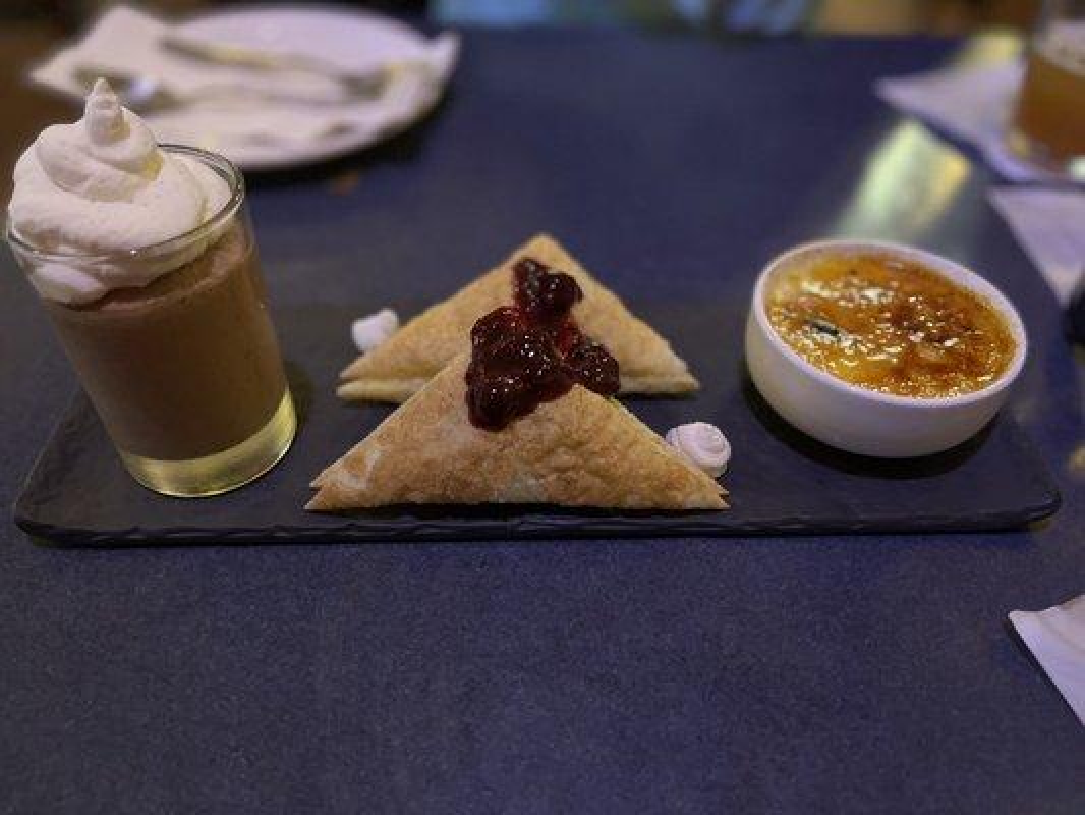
The physical length of the triangular pastry near 511,457 comes to roughly 13 centimetres.
The camera sees the metal fork near 283,64 at a depth of 66 centimetres.
The camera sees the white ramekin at a depth of 40 centimetres.
